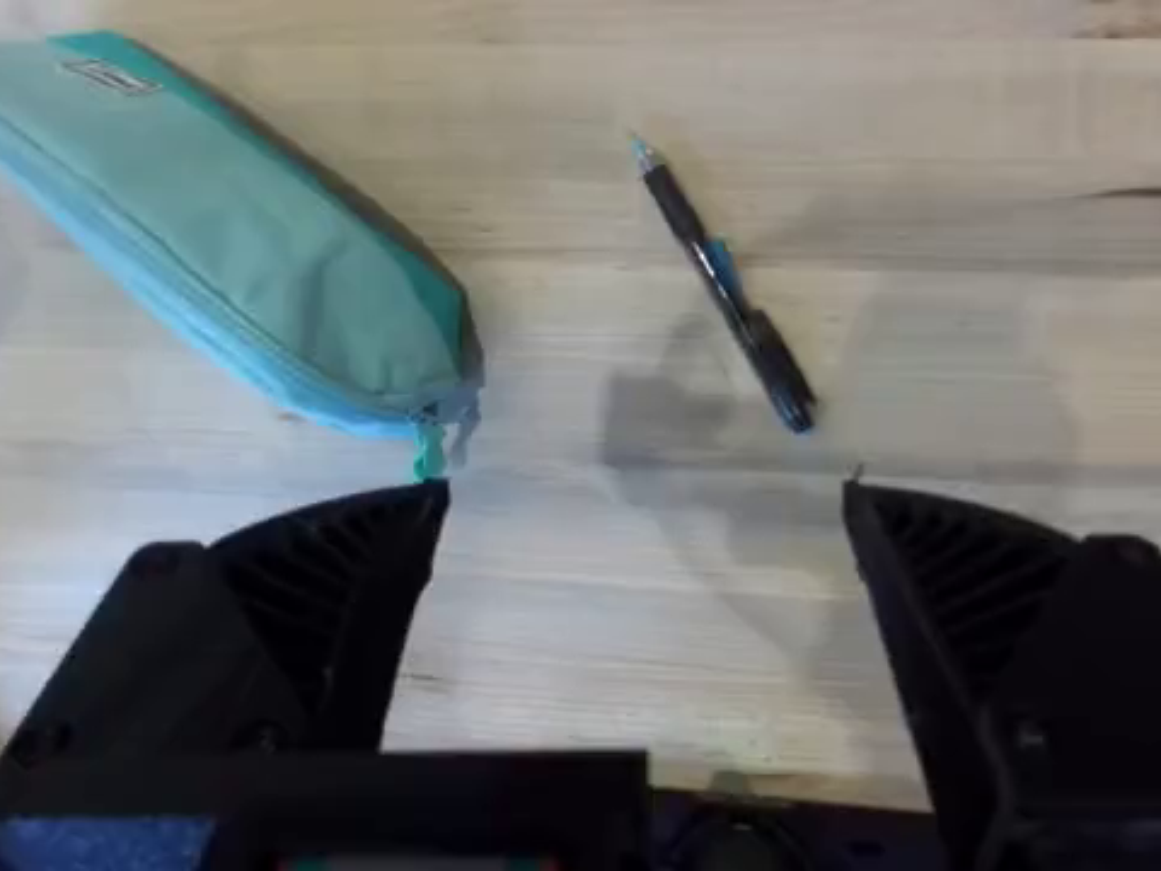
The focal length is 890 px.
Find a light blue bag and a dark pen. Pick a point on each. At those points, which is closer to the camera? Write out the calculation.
Light blue bag: pixel (291, 286), depth ~ 32.6 cm
Dark pen: pixel (753, 327), depth ~ 37.5 cm
Depths: 32.6 < 37.5
Closer to the camera: light blue bag
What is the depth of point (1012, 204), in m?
0.363
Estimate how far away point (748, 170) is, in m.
0.374
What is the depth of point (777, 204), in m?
0.375
